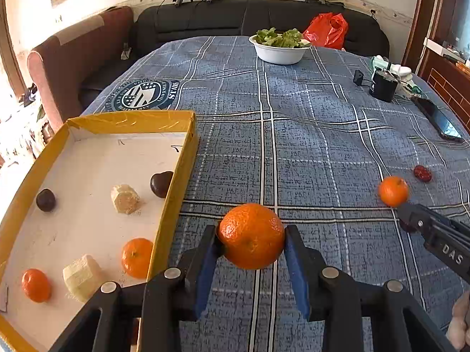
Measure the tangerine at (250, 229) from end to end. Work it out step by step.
Actual span: about 3.6 cm
Edges: (242, 204), (263, 267)
Apparent span = sqrt((263 - 242)^2 + (267 - 204)^2) = 66 px
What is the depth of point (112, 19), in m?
1.039
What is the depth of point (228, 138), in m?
0.288
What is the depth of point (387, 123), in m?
0.335
